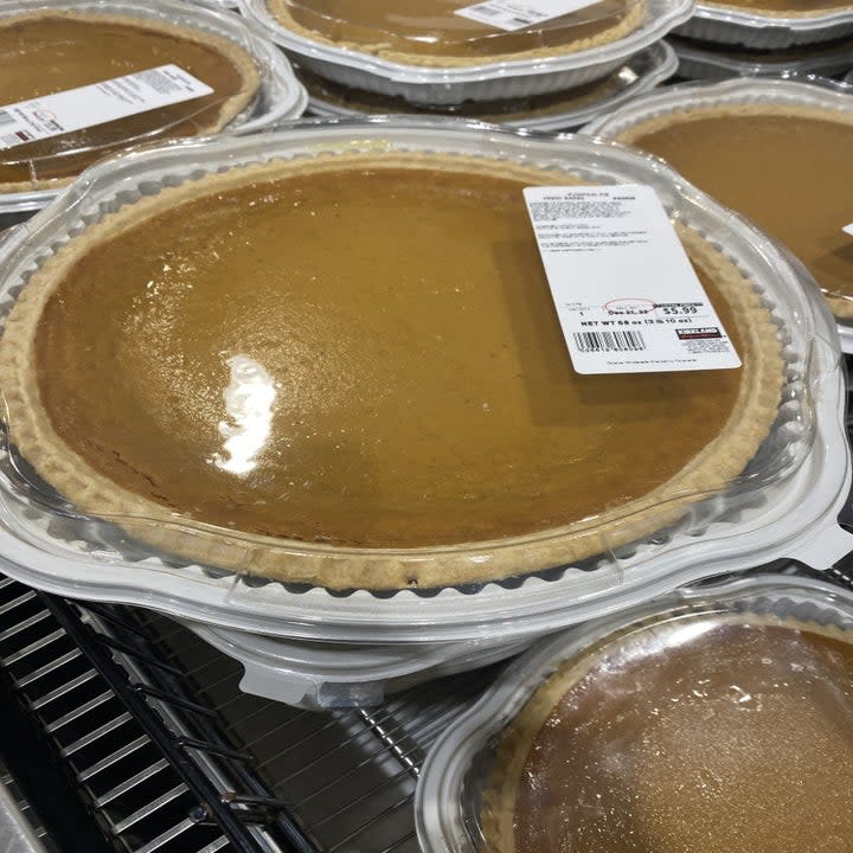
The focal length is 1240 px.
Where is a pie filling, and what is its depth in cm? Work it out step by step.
Location: (354, 369)
Edges: (40, 327), (728, 416)
Size in pixels = √((728 - 40)² + (416 - 327)²) = 694 px
Actual size ≈ 25.9 cm
Distance = focal length × actual size / size in pixels = 1240 × 25.9 / 694 = 46.3 cm
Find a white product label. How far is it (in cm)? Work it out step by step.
Location: (623, 282)
Edges: (550, 187), (692, 367)
Size in pixels = √((692 - 550)² + (367 - 187)²) = 229 px
Actual size ≈ 9.0 cm
Distance = focal length × actual size / size in pixels = 1240 × 9.0 / 229 = 48.7 cm
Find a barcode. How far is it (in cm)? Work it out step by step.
Location: (609, 341)
Edges: (575, 340), (645, 341)
Size in pixels = √((645 - 575)² + (341 - 340)²) = 70 px
Actual size ≈ 2.6 cm
Distance = focal length × actual size / size in pixels = 1240 × 2.6 / 70 = 46.1 cm
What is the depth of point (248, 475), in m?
0.430
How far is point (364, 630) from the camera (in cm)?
39.6
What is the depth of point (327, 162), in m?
0.567
